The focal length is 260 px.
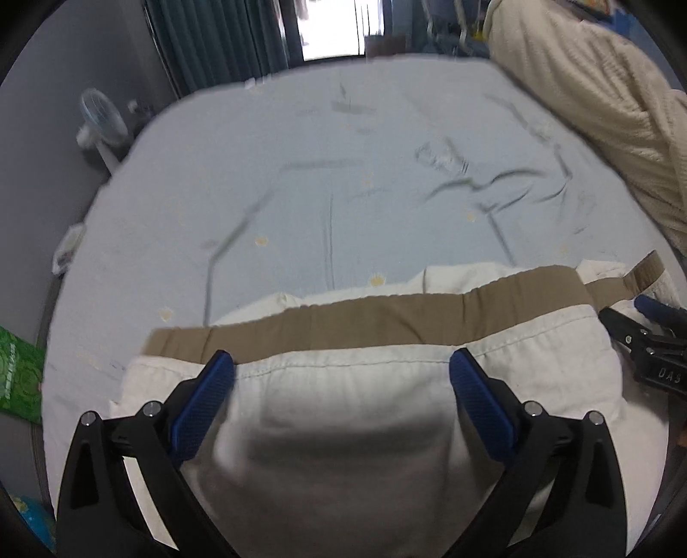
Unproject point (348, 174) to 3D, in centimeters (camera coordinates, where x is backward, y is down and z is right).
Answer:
(-27.1, -11.6, 0.6)

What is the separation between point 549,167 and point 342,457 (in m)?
0.421

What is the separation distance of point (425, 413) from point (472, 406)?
0.072 ft

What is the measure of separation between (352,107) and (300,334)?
388mm

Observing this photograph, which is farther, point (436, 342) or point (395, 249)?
point (395, 249)

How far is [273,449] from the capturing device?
9.8 cm

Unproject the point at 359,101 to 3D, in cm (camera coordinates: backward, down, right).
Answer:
(-37.4, -30.5, 2.8)

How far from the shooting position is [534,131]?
0.324 m

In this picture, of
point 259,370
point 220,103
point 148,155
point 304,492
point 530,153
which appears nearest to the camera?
point 304,492

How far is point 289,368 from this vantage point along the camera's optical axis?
0.114 metres

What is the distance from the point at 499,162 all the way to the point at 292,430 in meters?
0.358

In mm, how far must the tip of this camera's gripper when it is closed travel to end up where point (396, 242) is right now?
125

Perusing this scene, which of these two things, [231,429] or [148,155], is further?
[148,155]

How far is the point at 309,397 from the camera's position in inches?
4.21

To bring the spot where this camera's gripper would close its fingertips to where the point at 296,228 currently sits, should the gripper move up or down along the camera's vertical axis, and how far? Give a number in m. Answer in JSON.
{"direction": "up", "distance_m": 0.083}

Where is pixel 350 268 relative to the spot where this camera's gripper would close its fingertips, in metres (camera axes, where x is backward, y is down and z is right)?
(-0.082, -0.045, 0.006)

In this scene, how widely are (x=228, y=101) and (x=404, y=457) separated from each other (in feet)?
2.077

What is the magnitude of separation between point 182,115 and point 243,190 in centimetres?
40.8

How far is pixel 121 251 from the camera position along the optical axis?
0.247 m

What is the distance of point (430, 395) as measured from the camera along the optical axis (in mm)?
101

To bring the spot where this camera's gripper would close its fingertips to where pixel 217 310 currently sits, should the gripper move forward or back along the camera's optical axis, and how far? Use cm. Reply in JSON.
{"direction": "forward", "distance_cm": 6.7}

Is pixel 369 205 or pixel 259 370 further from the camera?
pixel 369 205

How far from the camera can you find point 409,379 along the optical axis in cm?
10.5

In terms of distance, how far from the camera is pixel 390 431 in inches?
3.78

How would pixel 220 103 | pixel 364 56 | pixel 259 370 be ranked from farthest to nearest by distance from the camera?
pixel 364 56
pixel 220 103
pixel 259 370

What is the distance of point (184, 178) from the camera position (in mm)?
300

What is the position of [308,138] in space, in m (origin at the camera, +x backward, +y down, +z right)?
(-0.313, -0.189, -0.045)
